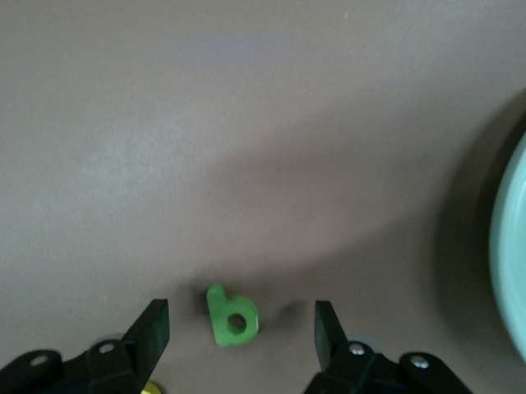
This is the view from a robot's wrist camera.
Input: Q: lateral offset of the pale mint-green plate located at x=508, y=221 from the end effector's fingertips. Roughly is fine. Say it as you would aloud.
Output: right eleven centimetres
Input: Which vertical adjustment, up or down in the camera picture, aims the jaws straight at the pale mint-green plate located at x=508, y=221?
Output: up
